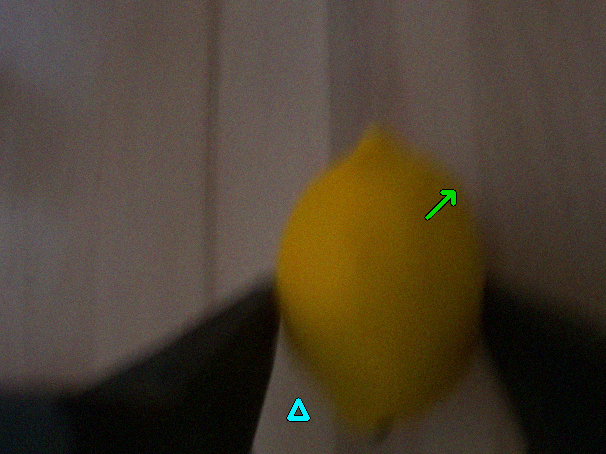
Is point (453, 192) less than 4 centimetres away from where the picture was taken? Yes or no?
no
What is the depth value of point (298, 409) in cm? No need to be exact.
13 centimetres
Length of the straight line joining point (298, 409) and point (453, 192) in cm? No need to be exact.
8 centimetres
